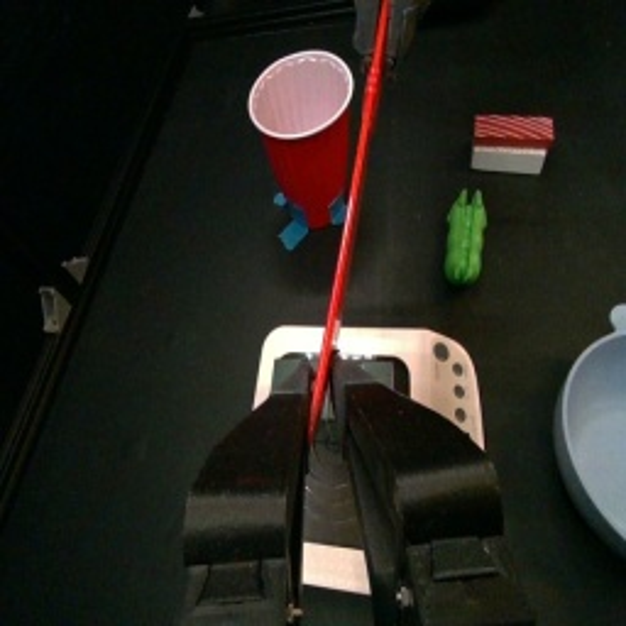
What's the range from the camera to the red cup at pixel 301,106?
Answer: ~408 mm.
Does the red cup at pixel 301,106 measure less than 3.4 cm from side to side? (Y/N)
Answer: N.
